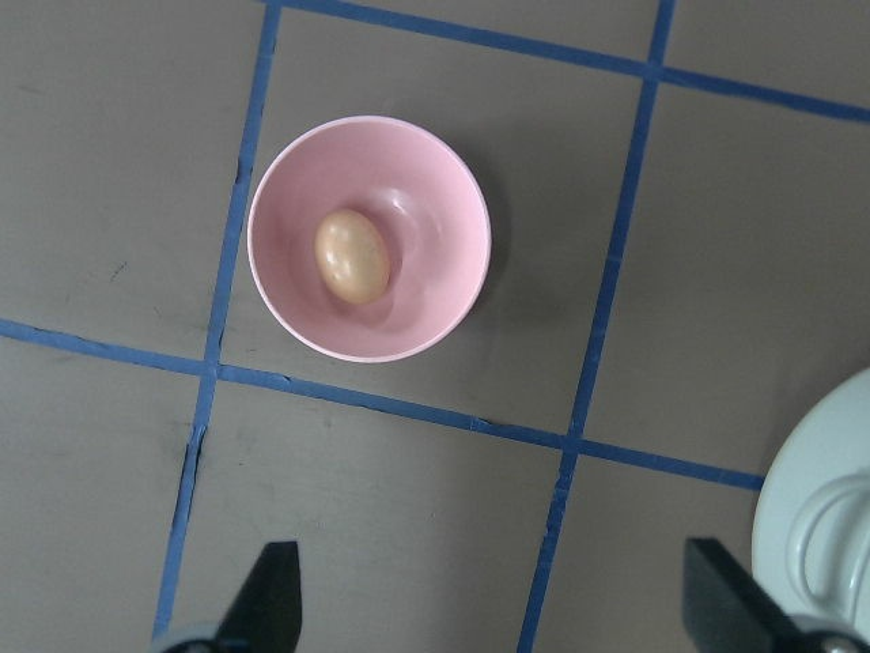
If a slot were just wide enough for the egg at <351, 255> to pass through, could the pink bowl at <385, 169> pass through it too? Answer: No.
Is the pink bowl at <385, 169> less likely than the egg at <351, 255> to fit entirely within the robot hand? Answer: Yes.
